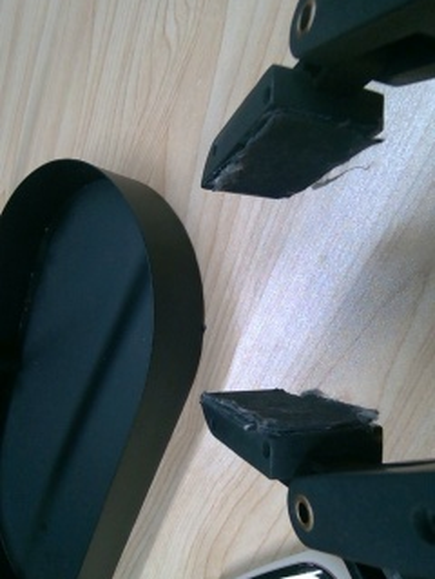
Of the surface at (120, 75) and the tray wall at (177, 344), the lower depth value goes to the tray wall at (177, 344).
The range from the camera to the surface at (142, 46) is 20.9 centimetres.
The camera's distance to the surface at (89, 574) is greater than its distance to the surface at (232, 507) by 2.5 centimetres.
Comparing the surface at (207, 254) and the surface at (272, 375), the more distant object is the surface at (207, 254).
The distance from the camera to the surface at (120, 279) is 20.8 centimetres.
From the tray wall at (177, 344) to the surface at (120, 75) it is 15.3 centimetres.
